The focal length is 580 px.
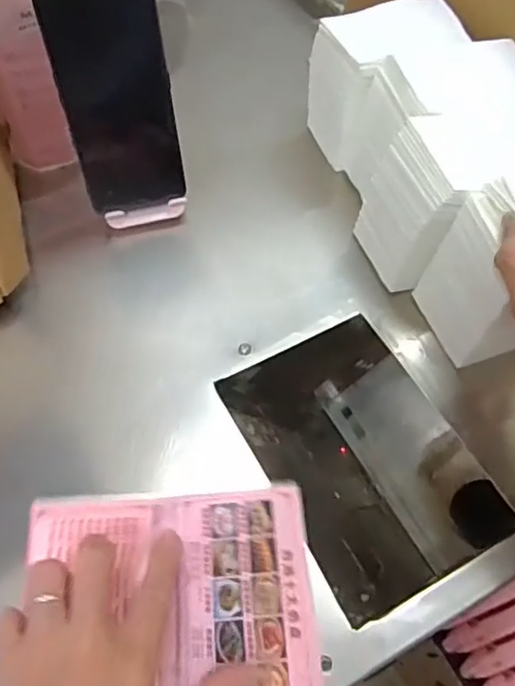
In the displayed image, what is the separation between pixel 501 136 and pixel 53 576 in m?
0.397

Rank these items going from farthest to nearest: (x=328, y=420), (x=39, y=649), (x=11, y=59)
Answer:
(x=328, y=420) > (x=11, y=59) > (x=39, y=649)

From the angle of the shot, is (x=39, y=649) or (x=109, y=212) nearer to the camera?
(x=39, y=649)

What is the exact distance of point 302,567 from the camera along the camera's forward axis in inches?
13.26

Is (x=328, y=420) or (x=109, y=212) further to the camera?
(x=328, y=420)

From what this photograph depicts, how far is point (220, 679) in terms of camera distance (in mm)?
298

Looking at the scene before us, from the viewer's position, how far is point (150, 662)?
0.897ft

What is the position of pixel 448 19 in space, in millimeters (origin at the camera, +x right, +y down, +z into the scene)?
(149, -255, 453)

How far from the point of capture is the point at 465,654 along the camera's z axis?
41.1cm

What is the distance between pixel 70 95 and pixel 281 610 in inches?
14.00

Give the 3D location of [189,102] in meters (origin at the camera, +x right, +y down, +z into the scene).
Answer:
(-0.067, -0.233, 0.547)

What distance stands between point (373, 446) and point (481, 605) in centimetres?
16.8

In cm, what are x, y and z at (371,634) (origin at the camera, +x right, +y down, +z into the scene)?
(6.2, 16.0, 32.6)

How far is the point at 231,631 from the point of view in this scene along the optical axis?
12.63 inches

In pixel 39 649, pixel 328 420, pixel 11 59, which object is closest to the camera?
pixel 39 649

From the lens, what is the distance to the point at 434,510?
1.682ft

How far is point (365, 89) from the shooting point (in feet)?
1.423

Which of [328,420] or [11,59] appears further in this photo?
[328,420]

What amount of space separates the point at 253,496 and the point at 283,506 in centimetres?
1.9

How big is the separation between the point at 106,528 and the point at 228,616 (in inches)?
3.35

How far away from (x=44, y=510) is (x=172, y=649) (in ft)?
0.358

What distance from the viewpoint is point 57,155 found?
1.640 feet

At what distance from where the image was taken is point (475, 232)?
0.360m
